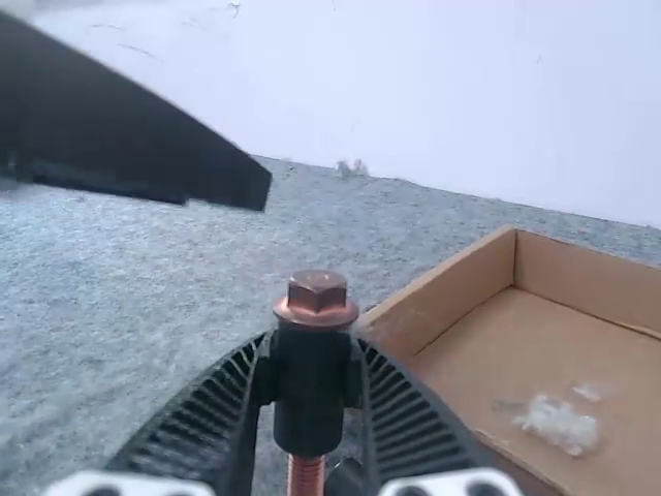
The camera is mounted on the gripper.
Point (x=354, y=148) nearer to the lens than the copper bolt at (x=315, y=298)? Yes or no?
no
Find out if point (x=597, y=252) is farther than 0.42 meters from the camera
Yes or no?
no
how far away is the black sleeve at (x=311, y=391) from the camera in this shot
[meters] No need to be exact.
0.11 meters
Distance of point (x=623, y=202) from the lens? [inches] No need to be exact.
14 inches
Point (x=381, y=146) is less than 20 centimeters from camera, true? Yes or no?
no
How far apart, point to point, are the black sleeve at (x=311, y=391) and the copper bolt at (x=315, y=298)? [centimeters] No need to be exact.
2 centimeters
